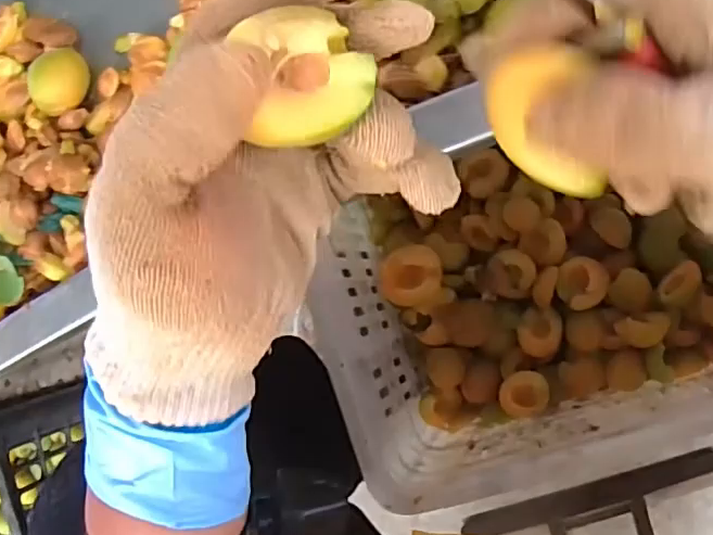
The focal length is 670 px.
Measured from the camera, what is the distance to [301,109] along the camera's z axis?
197 mm

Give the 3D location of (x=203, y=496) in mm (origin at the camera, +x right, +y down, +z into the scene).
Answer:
(-56, 79, 225)

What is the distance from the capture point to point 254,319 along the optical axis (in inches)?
8.77

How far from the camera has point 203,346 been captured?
0.687ft

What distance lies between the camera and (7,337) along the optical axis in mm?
375

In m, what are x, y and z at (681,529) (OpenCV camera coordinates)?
(0.379, 0.302, 0.674)

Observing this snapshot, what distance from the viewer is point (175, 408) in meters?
0.216

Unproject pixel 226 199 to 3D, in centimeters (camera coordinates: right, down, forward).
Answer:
(-4.0, -2.1, 20.3)

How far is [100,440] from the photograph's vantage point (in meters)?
0.215

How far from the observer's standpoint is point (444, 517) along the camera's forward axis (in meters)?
0.751

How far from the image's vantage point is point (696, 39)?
0.171 meters

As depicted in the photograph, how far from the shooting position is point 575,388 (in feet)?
1.899
